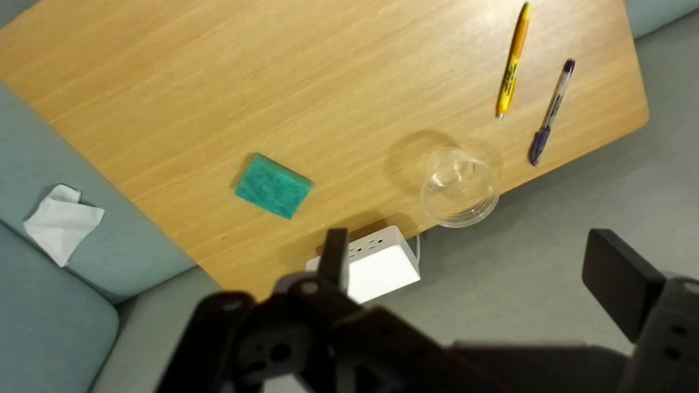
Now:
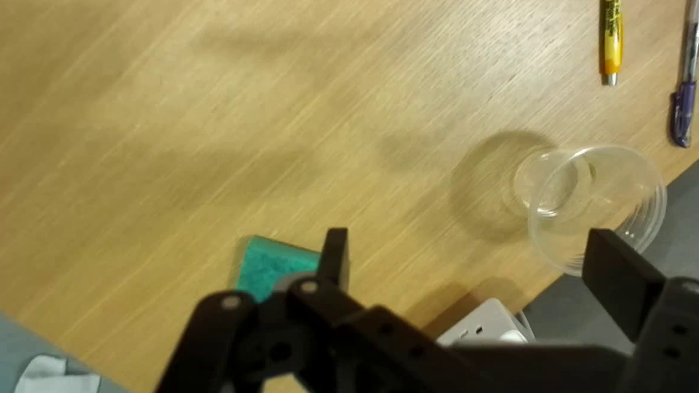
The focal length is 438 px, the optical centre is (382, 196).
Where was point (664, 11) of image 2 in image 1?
[542, 83]
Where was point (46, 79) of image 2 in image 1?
[150, 29]
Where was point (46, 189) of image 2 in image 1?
[133, 94]
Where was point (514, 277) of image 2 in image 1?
[414, 216]
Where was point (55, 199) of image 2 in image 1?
[137, 101]
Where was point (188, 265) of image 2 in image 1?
[211, 160]
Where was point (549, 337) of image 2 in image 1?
[431, 258]
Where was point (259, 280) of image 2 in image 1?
[256, 181]
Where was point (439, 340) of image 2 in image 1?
[357, 242]
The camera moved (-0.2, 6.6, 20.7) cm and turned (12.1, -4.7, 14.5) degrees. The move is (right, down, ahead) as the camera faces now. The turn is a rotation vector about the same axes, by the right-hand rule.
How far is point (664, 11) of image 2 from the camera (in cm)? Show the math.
In image 1: (542, 83)
Lens distortion: small
Corrected for the turn = (542, 83) rotated by (-12.1, 4.7, -14.5) degrees = (554, 135)
Shift in y = 135 - 11 = 124 px
Pixels from centre = 135 - 196 = -61 px
Depth = (focal length * move down - pixels from centre * move ahead) / shift = (438 * 6.6 - (-61) * 20.7) / 124 = (2890.8 - (-1262.7)) / 124 = 4153.5 / 124 = 33.5 cm
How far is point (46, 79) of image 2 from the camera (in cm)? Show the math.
In image 1: (150, 29)
Lens distortion: small
Corrected for the turn = (150, 29) rotated by (-12.1, 4.7, -14.5) degrees = (182, 185)
Shift in x = 182 - 46 = 136 px
Pixels from centre = 182 - 382 = -200 px
Depth = (focal length * move right - pixels from centre * move ahead) / shift = (438 * (-0.2) - (-200) * 20.7) / 136 = (-87.6 - (-4140)) / 136 = 4052.4 / 136 = 29.8 cm
